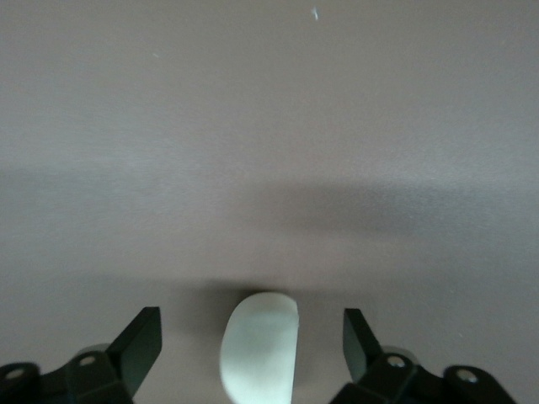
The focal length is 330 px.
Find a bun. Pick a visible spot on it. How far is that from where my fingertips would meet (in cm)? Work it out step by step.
Where the fingertips would meet: pixel (251, 328), depth ≈ 16.4 cm
Bun: pixel (260, 347), depth ≈ 17.5 cm
Forward = object depth - fingertip depth = 17.5 - 16.4 = 1.1 cm
Right of the fingertips ≈ 0.4 cm
Down from the fingertips ≈ 1.4 cm
Straight-line distance = √(forward² + right² + down²) = √(1.1² + 0.4² + 1.4²) = 1.8 cm
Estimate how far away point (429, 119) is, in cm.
20.0
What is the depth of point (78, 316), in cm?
20.4
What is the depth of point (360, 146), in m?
0.200
